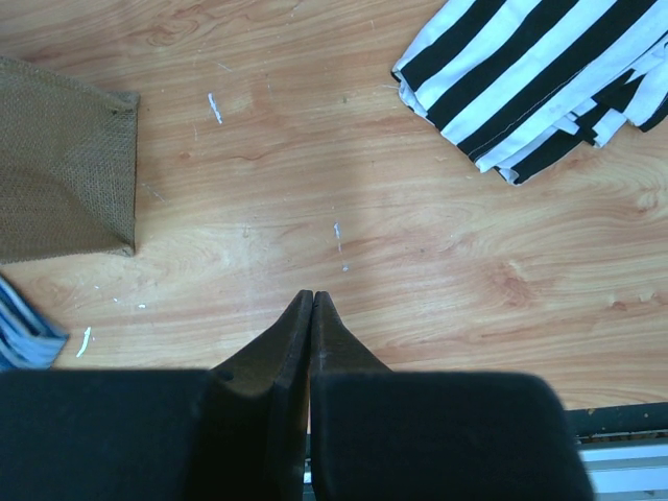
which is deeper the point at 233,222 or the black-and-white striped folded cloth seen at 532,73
The point at 233,222

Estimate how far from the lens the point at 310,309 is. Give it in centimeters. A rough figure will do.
12 centimeters

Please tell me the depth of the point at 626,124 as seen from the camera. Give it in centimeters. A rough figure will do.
30 centimeters

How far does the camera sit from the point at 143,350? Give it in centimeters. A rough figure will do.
37 centimeters

